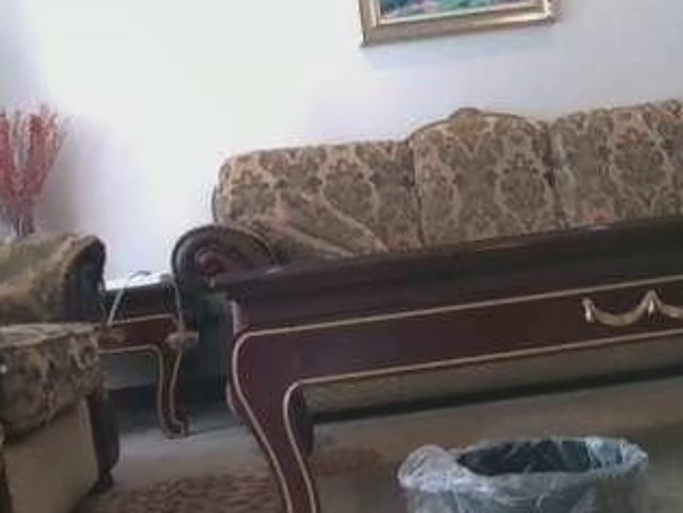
the depth at the spot at (593, 412)? (Unit: feet) -> 7.7 ft.
The spot at (454, 42): more than 20 ft from the lens or not? Yes or no? -> No.
How far back from the lens is the spot at (269, 280)? (Unit: feet) -> 4.4 ft.
In this picture, how far from the camera is the spot at (372, 18)? (Unit: feet) -> 11.8 ft.
Give me the range from the camera to the spot at (299, 81). (Unit: feet) -> 11.7 ft.
distance camera the spot at (91, 317)
(Unit: feet) -> 6.9 ft.
Tell me the distance from the viewpoint to the spot at (277, 349). (Unit: feet) -> 4.7 ft.
